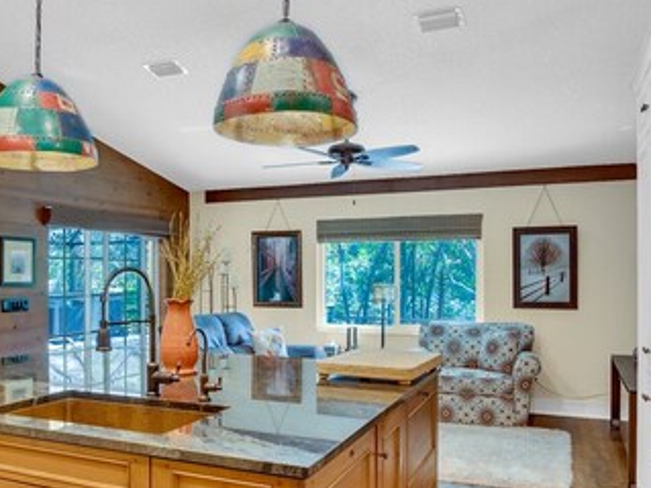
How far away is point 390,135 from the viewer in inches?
216

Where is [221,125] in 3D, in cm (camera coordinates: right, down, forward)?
(-32, -35, 191)

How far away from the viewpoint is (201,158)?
648 centimetres

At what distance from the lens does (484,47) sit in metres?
3.95

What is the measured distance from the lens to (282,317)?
7.45 metres

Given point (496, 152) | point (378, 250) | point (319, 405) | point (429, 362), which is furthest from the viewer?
point (378, 250)

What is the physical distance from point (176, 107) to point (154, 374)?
10.4 feet

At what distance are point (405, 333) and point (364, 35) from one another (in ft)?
12.6

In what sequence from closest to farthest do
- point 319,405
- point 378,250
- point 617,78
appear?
point 319,405
point 617,78
point 378,250

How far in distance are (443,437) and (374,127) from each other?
2.65 metres

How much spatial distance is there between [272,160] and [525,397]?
3.33 m

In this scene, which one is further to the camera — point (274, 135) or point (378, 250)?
point (378, 250)

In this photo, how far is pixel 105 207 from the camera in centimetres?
622

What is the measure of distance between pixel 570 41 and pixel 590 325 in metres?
3.36

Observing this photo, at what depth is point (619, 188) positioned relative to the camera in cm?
623

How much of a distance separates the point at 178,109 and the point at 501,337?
3671mm

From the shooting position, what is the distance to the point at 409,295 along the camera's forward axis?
700 cm

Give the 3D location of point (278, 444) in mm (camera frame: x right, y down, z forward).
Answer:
(-131, 547, 1703)

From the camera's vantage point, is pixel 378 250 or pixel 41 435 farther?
pixel 378 250

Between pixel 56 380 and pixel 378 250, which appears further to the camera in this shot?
pixel 378 250

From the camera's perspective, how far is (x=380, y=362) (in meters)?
2.59

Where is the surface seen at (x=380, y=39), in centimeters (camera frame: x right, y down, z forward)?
(32, -122, 390)

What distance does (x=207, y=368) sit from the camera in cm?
293
